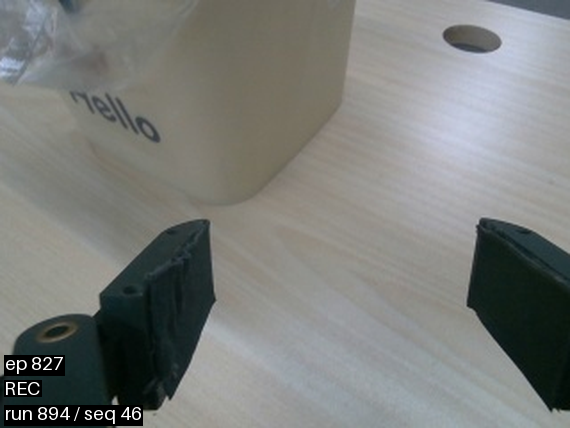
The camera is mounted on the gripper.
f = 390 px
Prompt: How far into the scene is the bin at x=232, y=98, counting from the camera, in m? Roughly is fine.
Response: That's 0.17 metres.

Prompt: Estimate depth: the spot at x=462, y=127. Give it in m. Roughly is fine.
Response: It's about 0.26 metres away.

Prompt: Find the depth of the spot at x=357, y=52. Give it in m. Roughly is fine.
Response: Looks like 0.32 metres.

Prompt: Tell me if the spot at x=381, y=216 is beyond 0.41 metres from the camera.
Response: No.

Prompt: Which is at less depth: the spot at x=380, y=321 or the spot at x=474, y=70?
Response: The spot at x=380, y=321 sits closer.

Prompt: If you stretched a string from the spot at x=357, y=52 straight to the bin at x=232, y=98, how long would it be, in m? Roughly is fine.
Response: Estimated: 0.19 metres.

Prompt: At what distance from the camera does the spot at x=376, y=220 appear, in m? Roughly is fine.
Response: Looks like 0.21 metres.

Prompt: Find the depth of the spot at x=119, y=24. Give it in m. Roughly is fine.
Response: The spot at x=119, y=24 sits about 0.14 metres away.

